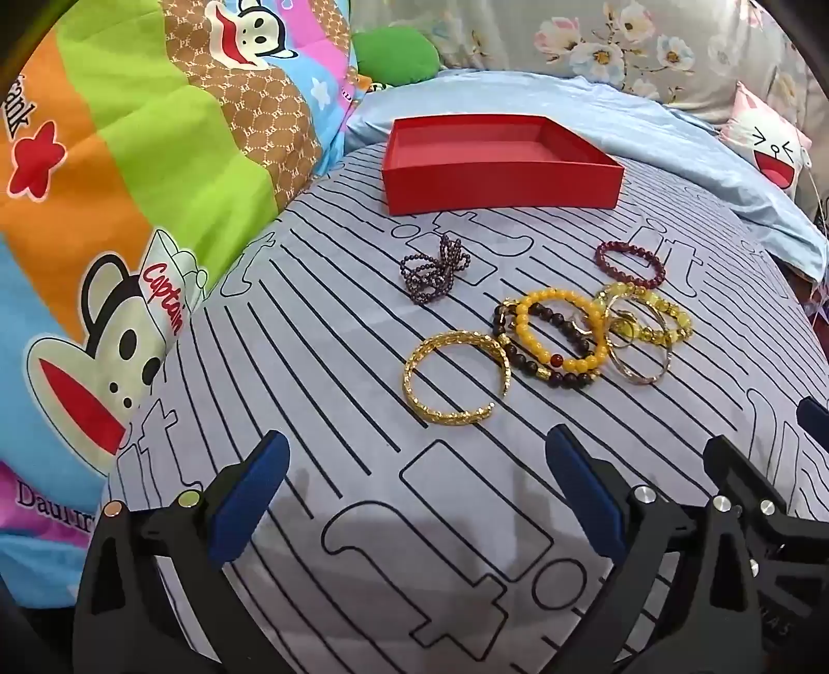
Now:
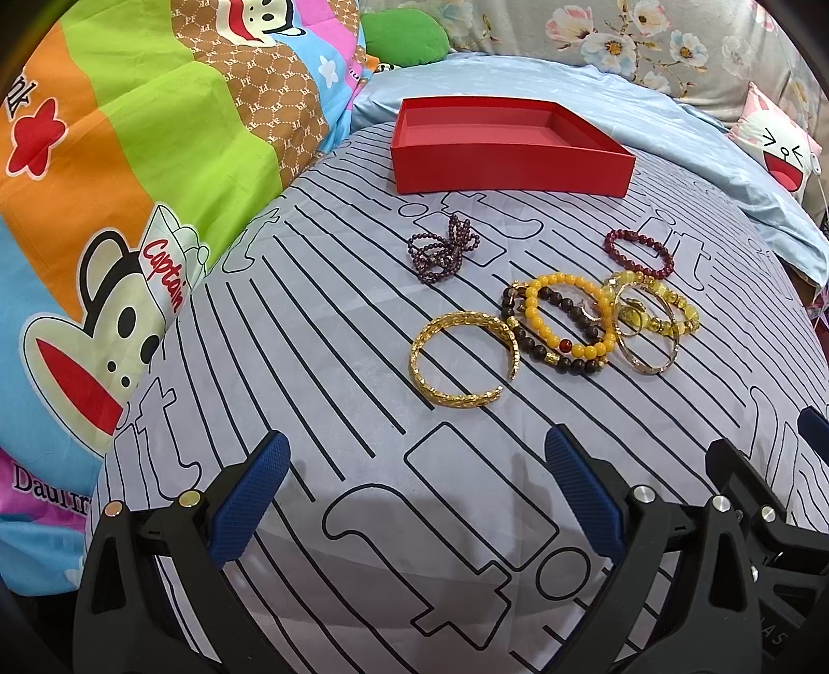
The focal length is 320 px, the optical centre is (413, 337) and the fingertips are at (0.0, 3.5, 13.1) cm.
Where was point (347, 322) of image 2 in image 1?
[343, 344]
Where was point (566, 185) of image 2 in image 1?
[556, 200]
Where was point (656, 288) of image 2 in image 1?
[647, 298]
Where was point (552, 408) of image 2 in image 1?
[544, 423]
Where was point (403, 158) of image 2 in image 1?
[395, 180]
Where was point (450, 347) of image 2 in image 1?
[443, 366]
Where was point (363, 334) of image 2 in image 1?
[358, 356]
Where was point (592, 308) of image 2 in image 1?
[584, 322]
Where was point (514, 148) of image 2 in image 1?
[504, 165]
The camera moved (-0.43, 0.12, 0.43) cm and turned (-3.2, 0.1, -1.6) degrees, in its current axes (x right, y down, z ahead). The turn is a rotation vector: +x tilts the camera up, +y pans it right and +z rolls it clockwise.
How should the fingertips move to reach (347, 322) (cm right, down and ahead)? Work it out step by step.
Match in image 1: (343, 344)
Lens distortion: small
Without the rotation = (343, 344) rotated by (3.2, -0.1, 1.6) degrees = (342, 324)
Disparity in x = 342 − 347 = -5 px, too small to triangulate
Estimated depth ≈ 19.4 cm
Right of the camera = (x − centre x) × depth / focal length = (347 − 413) × 19.4 / 320 = -4.0 cm
Down from the camera = (y − centre y) × depth / focal length = (322 − 337) × 19.4 / 320 = -0.9 cm
Offset = (right, down, depth) − fingertips = (-4.0, -0.9, 19.4) − (0.0, 3.5, 13.1) = (-4.0, -4.4, 6.3) cm
Would the fingertips close on that exact spot? no
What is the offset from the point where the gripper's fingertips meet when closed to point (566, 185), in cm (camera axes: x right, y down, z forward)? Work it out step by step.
Match in image 1: (556, 200)
Lens distortion: too large to triangulate
Estimated depth ≈ 25.5 cm
Right of the camera ≈ 14.6 cm
Down from the camera ≈ -14.5 cm
Offset = (right, down, depth) − fingertips = (14.6, -14.5, 25.5) − (0.0, 3.5, 13.1) = (14.6, -18.0, 12.4) cm
Would the fingertips close on that exact spot? no
